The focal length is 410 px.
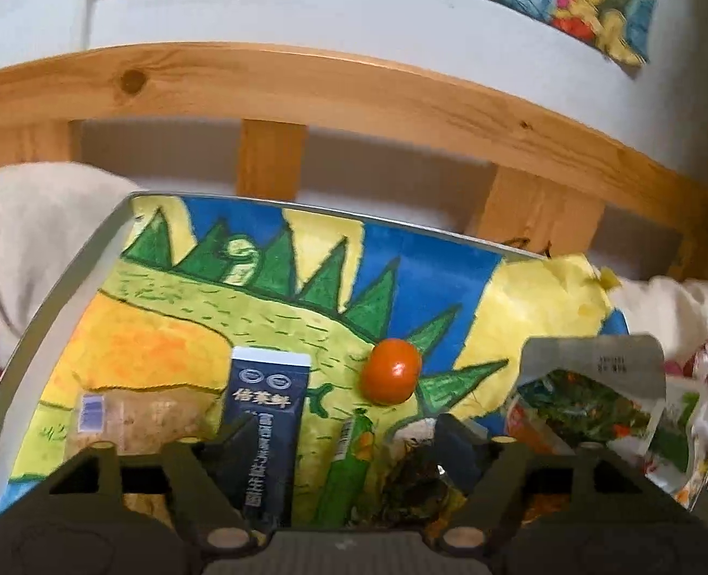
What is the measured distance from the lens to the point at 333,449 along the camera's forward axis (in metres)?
0.187

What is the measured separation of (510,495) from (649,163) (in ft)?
1.166

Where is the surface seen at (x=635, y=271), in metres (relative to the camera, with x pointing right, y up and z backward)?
(0.296, 0.024, -0.348)

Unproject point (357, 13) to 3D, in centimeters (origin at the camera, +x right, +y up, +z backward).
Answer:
(0.4, 22.7, -27.4)

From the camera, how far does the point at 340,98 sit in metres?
0.251

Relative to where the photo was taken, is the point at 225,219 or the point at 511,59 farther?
the point at 511,59

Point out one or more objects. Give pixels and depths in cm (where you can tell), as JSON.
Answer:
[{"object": "dark carton", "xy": [266, 414]}, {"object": "snack bag", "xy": [588, 398]}, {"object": "knotty bare-wood bed rail", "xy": [290, 83], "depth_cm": 24.3}, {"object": "tray", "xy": [46, 326], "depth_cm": 18.7}]

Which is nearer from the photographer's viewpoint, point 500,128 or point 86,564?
point 86,564

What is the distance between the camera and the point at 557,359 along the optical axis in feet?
0.554

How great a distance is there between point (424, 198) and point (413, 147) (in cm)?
4.1

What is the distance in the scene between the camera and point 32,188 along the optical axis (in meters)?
0.222

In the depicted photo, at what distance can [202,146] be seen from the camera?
0.874 ft

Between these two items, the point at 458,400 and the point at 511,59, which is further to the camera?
the point at 511,59

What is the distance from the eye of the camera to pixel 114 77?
8.75 inches

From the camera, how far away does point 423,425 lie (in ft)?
0.623

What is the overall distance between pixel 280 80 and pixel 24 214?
207 mm

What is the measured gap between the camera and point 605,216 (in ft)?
1.027

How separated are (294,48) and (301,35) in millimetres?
64
